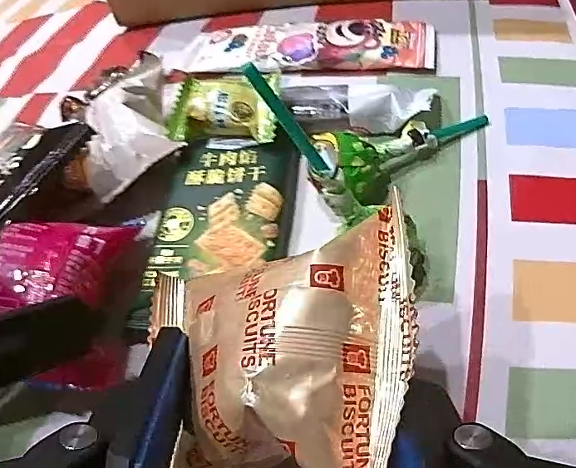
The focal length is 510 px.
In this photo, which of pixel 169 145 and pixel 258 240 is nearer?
pixel 258 240

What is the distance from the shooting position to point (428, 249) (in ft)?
0.534

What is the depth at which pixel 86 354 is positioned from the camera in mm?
138

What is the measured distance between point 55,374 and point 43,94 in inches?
8.16

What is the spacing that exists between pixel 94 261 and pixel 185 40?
0.176 metres

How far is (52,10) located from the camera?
0.379 metres

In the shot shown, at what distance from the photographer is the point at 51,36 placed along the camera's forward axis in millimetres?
339

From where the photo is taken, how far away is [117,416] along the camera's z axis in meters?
0.085

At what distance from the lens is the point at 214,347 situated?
108mm

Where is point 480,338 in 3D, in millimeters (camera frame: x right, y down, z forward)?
(56, 31, 141)

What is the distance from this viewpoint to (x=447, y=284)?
0.504ft

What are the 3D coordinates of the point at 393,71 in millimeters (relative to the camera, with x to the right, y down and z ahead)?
(48, -73, 221)

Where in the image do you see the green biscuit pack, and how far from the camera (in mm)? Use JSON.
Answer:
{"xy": [225, 212], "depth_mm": 176}

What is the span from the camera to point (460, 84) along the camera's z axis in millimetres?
207

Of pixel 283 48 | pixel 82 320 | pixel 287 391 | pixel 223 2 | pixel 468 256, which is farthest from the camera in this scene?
pixel 223 2

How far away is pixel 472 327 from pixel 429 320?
0.53 inches

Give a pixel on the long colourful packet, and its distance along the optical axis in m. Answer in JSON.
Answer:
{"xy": [333, 46], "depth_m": 0.226}

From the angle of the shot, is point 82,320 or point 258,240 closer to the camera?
point 82,320

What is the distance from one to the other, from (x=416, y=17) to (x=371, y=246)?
7.52 inches
